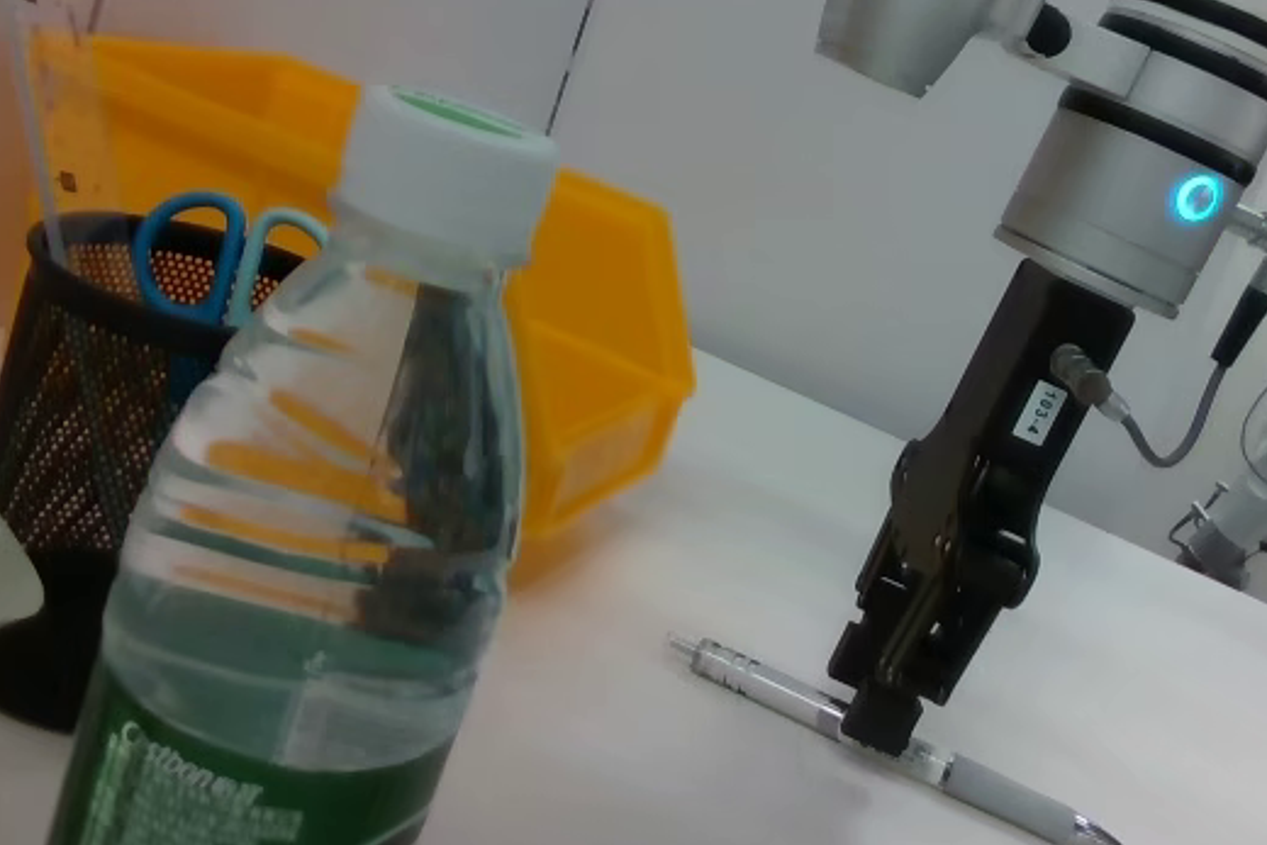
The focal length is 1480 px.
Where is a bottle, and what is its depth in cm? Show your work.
Position in the image: (305, 597)
Edges: (157, 457), (512, 553)
Apparent size = √((512 - 157)² + (553 - 457)²) = 368 px
Physical size ≈ 5.5 cm
Depth = focal length × physical size / apparent size = 1480 × 5.5 / 368 = 22.1 cm
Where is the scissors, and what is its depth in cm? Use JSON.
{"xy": [230, 291], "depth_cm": 37.6}
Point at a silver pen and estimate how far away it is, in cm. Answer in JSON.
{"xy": [778, 692], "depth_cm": 47.1}
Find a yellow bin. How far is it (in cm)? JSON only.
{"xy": [242, 122], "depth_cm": 46.7}
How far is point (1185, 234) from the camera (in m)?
0.412
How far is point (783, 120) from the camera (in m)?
0.891
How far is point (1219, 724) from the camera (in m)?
0.589
